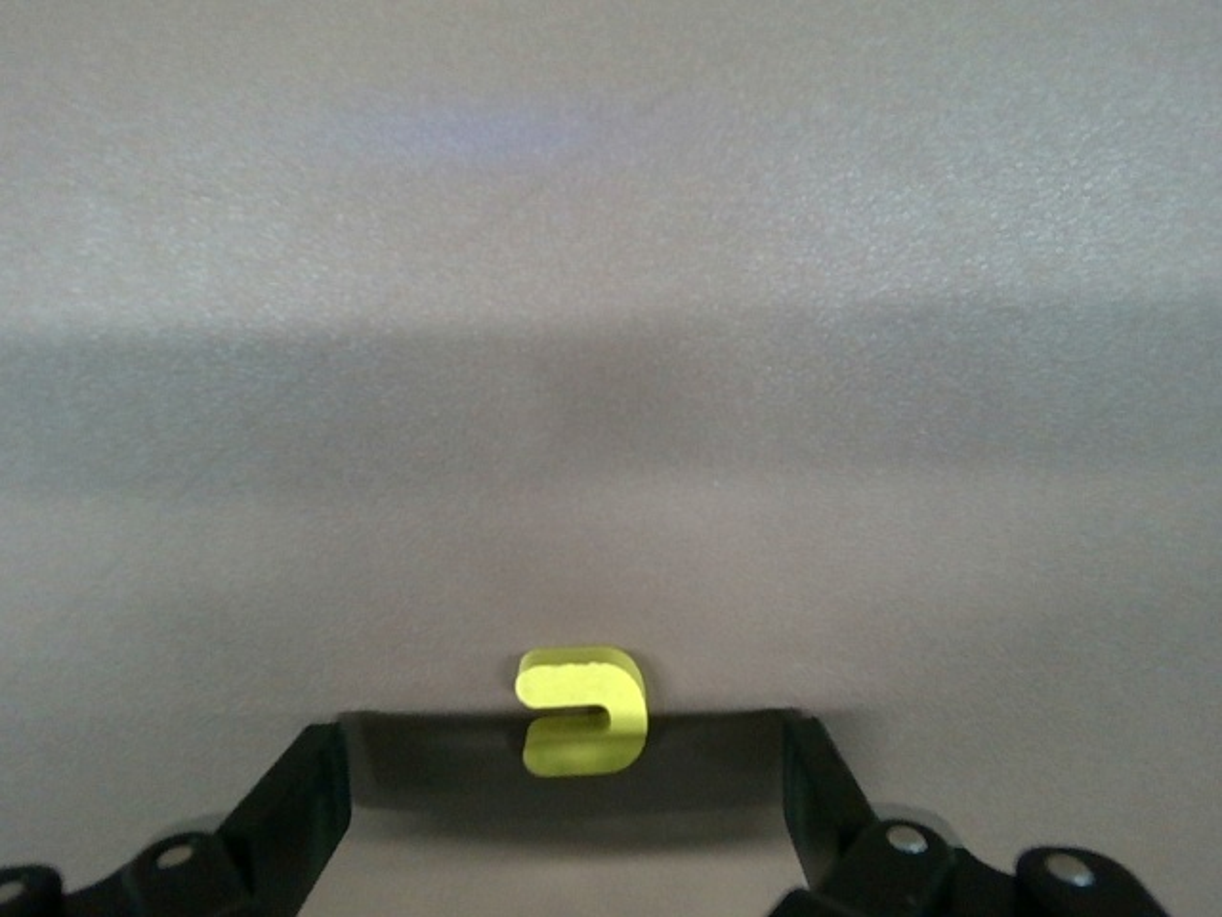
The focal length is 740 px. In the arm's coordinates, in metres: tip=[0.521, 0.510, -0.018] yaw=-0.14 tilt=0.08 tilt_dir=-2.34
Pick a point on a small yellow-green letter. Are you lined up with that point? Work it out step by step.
Small yellow-green letter: at (625, 713)
Spot straight below the gripper: (566, 730)
Error right in the picture ≈ 0.014 m
Error up in the picture ≈ 0.017 m
Picture right, in the arm's axes = (cos(yaw), sin(yaw)) = (cos(-0.14), sin(-0.14)) = (0.990, -0.140)
Picture up, in the arm's axes = (-sin(yaw), cos(yaw)) = (0.140, 0.990)
Move = error right · picture right + error up · picture up = 0.014 · (0.990, -0.140) + 0.017 · (0.140, 0.990) = (0.016, 0.015) m
New position = tip + move = (0.521, 0.510) + (0.016, 0.015) = (0.537, 0.525) m
Distance to move = √(0.016² + 0.015²) = 0.022 m
Lined up (within 0.02 m)? 0.022 ≥ 0.02, so no
